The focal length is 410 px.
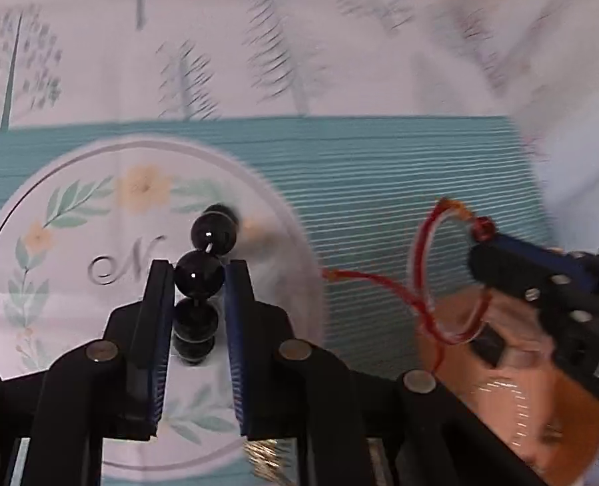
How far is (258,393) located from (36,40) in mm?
307

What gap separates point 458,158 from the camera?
1.024 feet

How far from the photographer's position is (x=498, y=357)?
0.26 meters

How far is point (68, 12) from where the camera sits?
25.0 centimetres

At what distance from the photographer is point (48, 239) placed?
20.4cm

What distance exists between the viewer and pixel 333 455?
0.06 m

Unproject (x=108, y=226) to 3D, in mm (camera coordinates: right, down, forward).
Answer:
(-109, -7, 218)

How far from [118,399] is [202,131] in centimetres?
21.5

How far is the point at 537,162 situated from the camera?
51.7cm

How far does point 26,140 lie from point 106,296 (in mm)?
117

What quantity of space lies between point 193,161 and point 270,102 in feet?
0.24

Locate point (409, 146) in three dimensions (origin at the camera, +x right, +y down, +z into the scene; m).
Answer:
(0.086, -0.069, 0.300)

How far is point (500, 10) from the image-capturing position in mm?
471

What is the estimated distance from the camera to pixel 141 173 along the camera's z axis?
9.18 inches

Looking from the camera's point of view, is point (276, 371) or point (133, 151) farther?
point (133, 151)

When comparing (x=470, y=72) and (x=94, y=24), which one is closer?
(x=94, y=24)

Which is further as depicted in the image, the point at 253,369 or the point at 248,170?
the point at 248,170

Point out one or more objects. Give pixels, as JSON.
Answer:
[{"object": "black bead bracelet", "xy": [199, 277]}, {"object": "red bracelet", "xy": [431, 274]}]
